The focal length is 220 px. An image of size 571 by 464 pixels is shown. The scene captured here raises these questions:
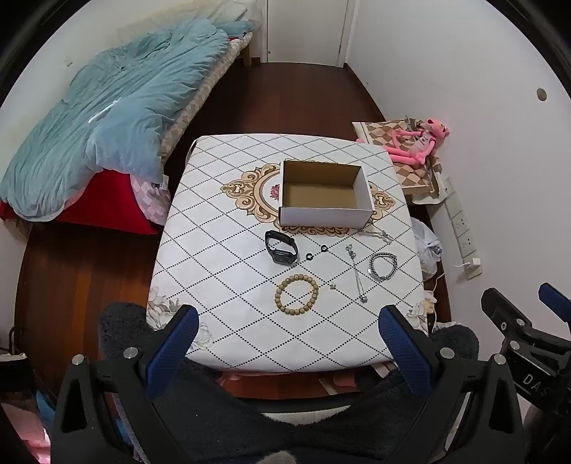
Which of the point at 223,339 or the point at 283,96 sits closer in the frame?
the point at 223,339

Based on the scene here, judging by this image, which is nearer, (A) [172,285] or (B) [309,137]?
(A) [172,285]

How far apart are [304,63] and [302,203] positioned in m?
2.395

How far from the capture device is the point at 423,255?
2.404ft

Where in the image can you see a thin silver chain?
[357, 273]

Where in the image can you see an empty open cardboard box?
[324,195]

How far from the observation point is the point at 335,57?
175.0 centimetres

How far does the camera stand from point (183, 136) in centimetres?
120.5

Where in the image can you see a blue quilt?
[118, 107]

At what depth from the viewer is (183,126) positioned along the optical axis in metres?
0.651

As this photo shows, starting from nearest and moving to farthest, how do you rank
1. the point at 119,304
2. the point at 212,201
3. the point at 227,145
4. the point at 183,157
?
1. the point at 119,304
2. the point at 212,201
3. the point at 227,145
4. the point at 183,157

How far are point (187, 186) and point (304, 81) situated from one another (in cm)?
180.0

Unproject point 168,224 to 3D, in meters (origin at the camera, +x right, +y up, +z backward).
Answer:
(-0.263, 0.039, -0.435)

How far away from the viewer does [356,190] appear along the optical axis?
0.474 meters

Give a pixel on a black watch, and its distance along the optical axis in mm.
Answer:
(282, 247), 426 mm

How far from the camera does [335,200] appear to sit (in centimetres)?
47.7

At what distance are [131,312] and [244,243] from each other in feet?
0.886

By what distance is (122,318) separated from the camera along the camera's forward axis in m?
0.299

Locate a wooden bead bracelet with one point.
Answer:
(296, 293)

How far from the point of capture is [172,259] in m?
0.402

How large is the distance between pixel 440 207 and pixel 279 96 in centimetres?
141.0

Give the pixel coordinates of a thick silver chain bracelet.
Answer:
(383, 266)

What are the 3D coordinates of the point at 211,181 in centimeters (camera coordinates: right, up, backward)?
(-18.1, 14.7, -49.1)
